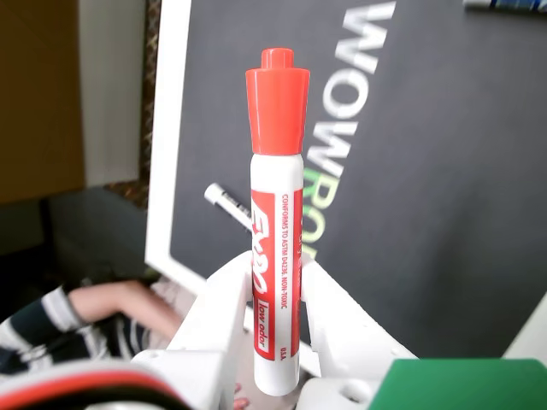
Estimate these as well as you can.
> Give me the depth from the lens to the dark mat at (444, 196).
19.8cm
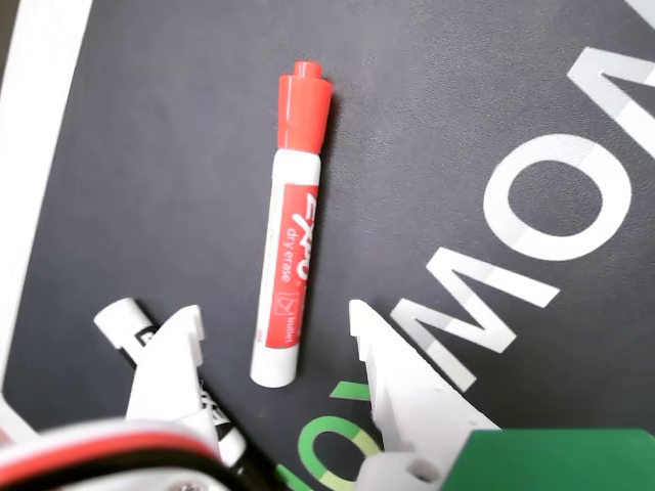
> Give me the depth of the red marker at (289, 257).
12.2cm
